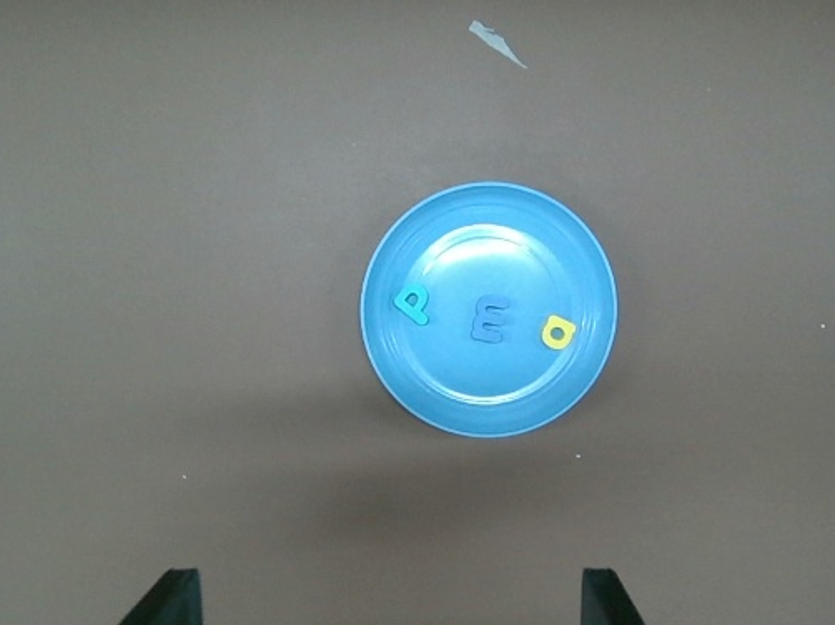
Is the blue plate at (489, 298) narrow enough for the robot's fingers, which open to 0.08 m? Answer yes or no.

No.

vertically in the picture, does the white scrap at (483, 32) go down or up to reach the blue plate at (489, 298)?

Down.

